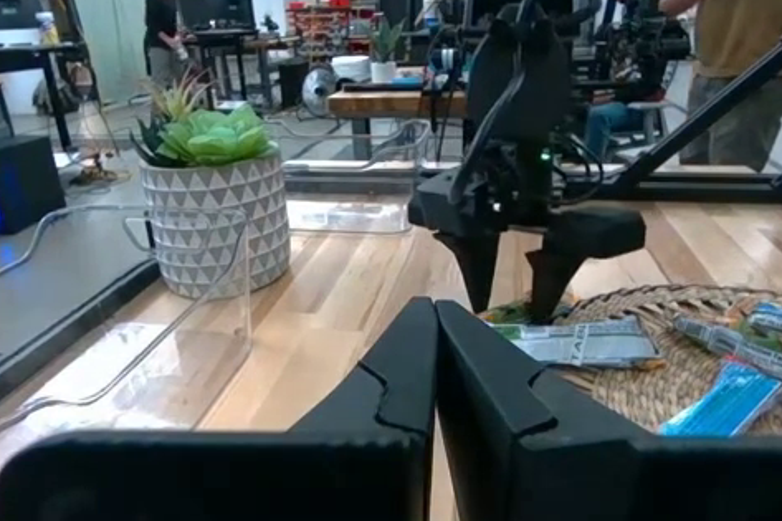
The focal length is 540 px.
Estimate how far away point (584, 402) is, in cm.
6.5
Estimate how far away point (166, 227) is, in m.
0.487
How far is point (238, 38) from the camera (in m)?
4.938
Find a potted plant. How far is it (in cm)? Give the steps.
Position in the image: (210, 156)
Opposite edges: (146, 200), (282, 170)
Apparent size = √((282 - 146)² + (200 - 170)²) = 139 px
Actual size ≈ 12.4 cm
Distance = focal length · actual size / apparent size = 540 · 12.4 / 139 = 48.2 cm
